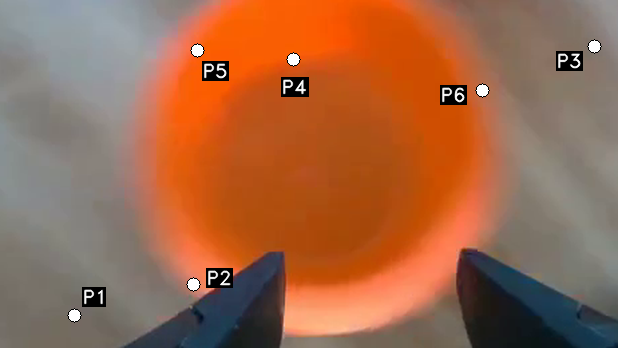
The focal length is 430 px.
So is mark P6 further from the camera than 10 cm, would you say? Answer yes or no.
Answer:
yes
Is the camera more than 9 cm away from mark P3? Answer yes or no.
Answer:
yes
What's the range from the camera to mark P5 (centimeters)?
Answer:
Mark P5 sits about 16.9 cm away.
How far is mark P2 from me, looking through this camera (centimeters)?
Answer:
That's 17.9 cm.
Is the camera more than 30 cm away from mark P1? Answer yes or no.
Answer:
no
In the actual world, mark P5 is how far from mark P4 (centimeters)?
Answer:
Around 3.9 cm, point to point.
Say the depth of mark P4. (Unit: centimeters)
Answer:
About 18.3 cm from the camera.
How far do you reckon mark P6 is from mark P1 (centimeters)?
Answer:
It comes to 19.8 cm.
